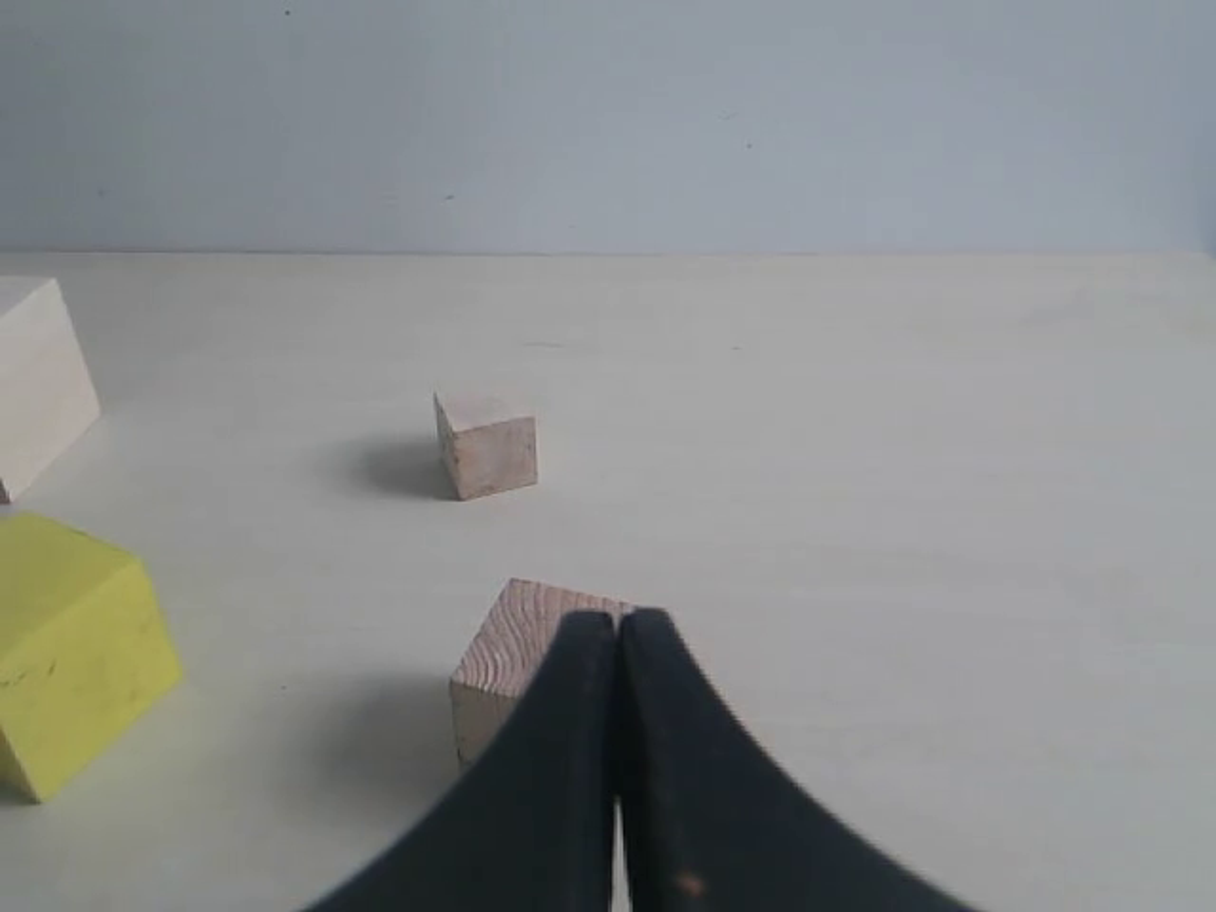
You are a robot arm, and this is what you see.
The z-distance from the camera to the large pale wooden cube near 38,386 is 45.7 centimeters.
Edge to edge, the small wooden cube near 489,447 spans 4.5 centimeters.
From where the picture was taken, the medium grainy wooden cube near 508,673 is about 28.4 centimeters away.
